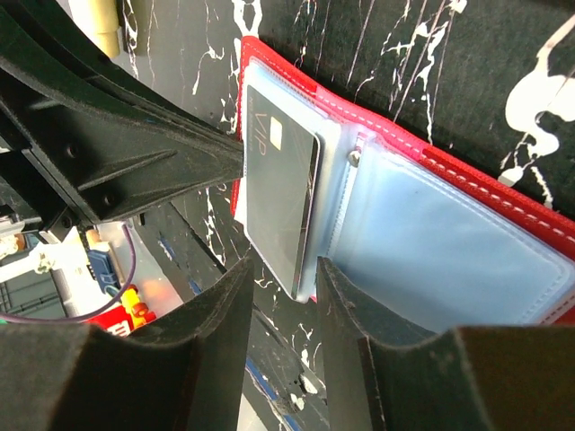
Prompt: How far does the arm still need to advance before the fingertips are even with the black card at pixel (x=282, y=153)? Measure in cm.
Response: Counting only the direction the gripper points, the black card is ahead of the jaw tips by 3 cm.

